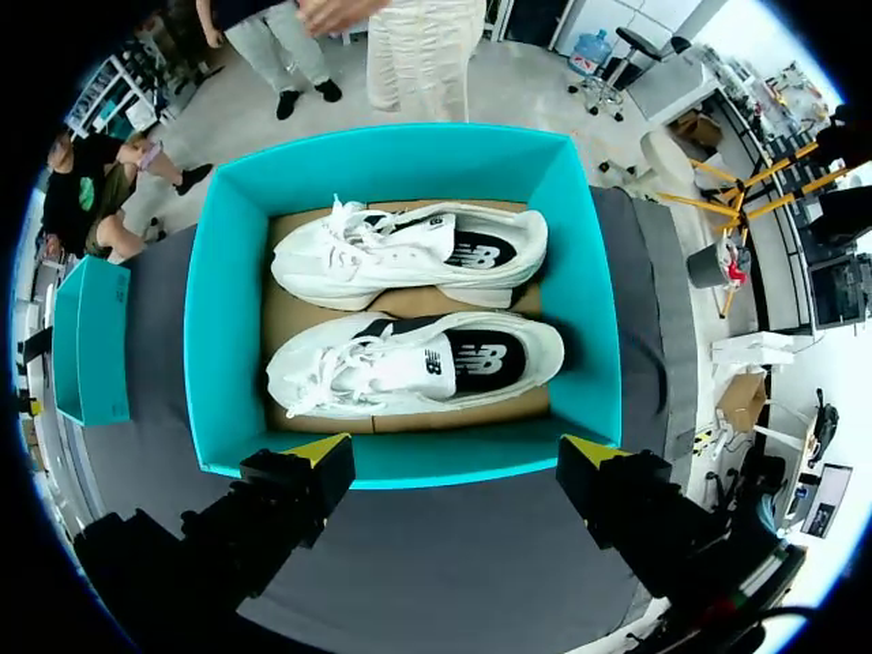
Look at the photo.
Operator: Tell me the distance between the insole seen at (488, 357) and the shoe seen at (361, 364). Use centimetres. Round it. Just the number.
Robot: 12
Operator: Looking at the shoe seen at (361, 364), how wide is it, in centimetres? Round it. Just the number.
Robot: 8
